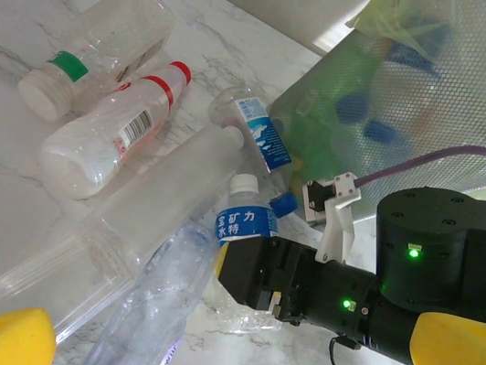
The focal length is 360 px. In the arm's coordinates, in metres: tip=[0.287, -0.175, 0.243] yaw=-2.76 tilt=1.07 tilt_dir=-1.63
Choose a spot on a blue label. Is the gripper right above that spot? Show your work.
Blue label: pixel (237, 223)
Spot straight below the gripper: (43, 351)
Gap right in the picture ≈ 0.140 m
Gap up in the picture ≈ 0.121 m
Picture right, in the arm's axes = (cos(yaw), sin(yaw)) = (cos(-2.76), sin(-2.76)) = (-0.928, -0.372)
Picture up, in the arm's axes = (-sin(yaw), cos(yaw)) = (0.372, -0.928)
Move = gap right · picture right + gap up · picture up = 0.140 · (-0.928, -0.372) + 0.121 · (0.372, -0.928) = (-0.085, -0.164) m
Target = tip + move = (0.287, -0.175) + (-0.085, -0.164) = (0.202, -0.339) m
Distance to move = √((-0.085)² + (-0.164)²) = 0.185 m
Lined up (within 0.02 m)? 0.185 ≥ 0.02, so no
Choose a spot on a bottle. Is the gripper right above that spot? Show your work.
Bottle: pixel (117, 34)
Spot straight below the gripper: (43, 351)
Gap right in the picture ≈ -0.002 m
Gap up in the picture ≈ 0.278 m
Picture right, in the arm's axes = (cos(yaw), sin(yaw)) = (cos(-2.76), sin(-2.76)) = (-0.928, -0.372)
Picture up, in the arm's axes = (-sin(yaw), cos(yaw)) = (0.372, -0.928)
Move = gap right · picture right + gap up · picture up = -0.002 · (-0.928, -0.372) + 0.278 · (0.372, -0.928) = (0.105, -0.257) m
Target = tip + move = (0.287, -0.175) + (0.105, -0.257) = (0.392, -0.432) m
Distance to move = √(0.105² + (-0.257)²) = 0.278 m
Lined up (within 0.02 m)? 0.278 ≥ 0.02, so no
